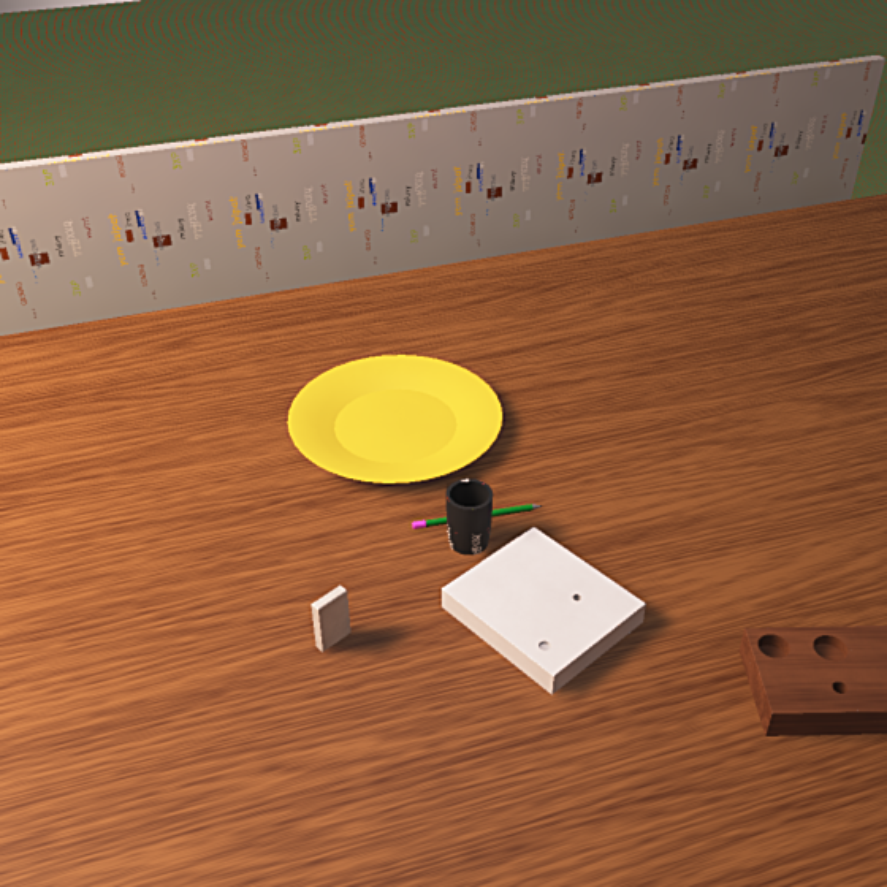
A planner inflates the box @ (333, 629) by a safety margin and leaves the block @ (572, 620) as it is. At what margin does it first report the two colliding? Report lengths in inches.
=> 3.6 inches
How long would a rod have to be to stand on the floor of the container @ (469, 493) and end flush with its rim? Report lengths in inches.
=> 2.4 inches
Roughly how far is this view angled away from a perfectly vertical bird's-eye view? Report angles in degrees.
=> 52 degrees
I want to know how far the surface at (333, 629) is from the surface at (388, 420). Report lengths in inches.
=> 13.6 inches
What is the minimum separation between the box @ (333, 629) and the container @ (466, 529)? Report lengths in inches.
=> 5.7 inches
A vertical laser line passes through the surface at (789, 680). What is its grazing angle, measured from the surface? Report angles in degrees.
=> 90 degrees
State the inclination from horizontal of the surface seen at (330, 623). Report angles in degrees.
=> 90 degrees
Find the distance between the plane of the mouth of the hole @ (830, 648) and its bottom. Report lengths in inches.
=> 0.4 inches
